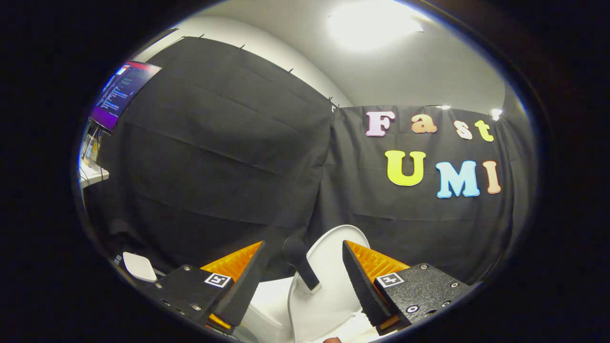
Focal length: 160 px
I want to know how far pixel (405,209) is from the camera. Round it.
80 centimeters

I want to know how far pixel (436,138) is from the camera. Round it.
85 centimeters

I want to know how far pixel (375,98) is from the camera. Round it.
220 centimeters

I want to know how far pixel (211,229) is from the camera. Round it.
56 centimeters

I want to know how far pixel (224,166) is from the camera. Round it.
64 centimeters

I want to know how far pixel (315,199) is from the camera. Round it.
92 centimeters

